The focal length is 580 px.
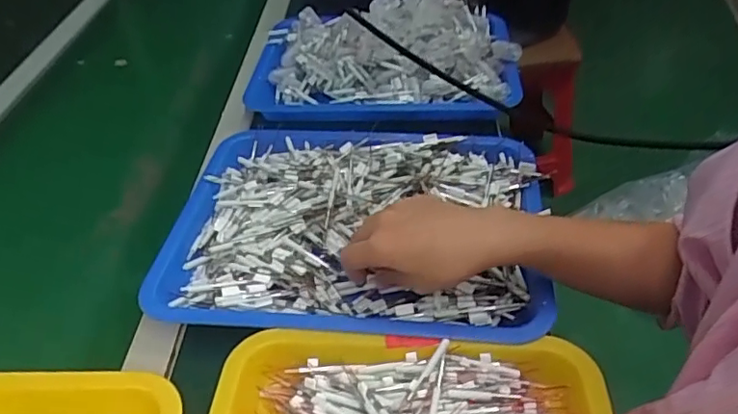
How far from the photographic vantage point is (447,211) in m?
0.429

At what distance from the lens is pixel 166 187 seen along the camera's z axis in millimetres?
982

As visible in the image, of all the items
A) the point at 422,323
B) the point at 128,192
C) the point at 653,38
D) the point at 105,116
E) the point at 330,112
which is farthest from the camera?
the point at 653,38

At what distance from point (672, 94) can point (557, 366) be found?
155.3cm

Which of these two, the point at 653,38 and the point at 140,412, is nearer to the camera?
the point at 140,412

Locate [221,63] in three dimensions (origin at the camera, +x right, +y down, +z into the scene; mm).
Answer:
(-255, -248, 1001)

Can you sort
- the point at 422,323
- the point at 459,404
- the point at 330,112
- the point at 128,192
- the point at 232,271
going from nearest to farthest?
the point at 459,404, the point at 422,323, the point at 232,271, the point at 330,112, the point at 128,192

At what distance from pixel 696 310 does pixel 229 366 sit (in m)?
0.333

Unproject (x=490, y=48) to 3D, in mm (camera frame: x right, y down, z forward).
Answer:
(148, -193, 707)

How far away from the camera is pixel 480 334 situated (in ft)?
1.384

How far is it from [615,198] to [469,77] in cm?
81.6

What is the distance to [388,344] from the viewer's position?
42.4 cm

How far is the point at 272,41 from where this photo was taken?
782mm

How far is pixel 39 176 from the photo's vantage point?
0.898 m

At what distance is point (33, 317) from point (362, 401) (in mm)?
647

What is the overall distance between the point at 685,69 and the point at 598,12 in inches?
16.65

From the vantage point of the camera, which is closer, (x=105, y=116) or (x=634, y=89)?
(x=105, y=116)

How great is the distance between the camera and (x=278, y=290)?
47.6cm

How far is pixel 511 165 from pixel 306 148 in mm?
210

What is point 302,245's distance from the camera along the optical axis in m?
0.513

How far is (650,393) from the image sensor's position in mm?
1180

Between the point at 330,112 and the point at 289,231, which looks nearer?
the point at 289,231

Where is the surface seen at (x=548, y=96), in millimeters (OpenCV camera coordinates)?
(457, -281, 1477)
